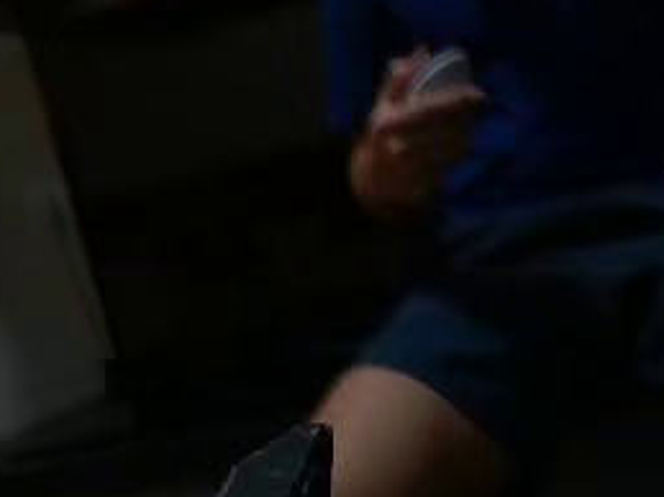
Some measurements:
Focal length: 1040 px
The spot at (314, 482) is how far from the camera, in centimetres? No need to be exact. Approximately 10 centimetres
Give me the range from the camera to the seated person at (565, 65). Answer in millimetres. Approximately 974 millimetres
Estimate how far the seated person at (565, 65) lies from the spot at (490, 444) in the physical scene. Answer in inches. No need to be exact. Approximately 15 inches
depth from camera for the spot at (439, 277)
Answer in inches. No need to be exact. Approximately 37 inches
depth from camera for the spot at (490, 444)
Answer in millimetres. Approximately 845 millimetres
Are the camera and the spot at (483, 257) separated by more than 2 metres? No
